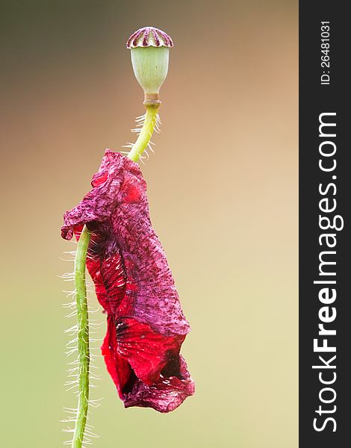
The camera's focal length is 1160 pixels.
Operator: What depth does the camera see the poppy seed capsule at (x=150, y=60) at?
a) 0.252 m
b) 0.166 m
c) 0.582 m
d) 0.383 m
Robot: a
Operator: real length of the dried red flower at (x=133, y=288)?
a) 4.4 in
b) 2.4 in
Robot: b
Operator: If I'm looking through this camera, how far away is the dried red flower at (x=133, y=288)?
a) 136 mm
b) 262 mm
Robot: b
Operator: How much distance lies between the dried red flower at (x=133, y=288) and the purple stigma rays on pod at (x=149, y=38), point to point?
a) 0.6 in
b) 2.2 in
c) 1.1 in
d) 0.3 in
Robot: b
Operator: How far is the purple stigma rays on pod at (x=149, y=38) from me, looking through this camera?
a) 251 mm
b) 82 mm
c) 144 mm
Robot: a
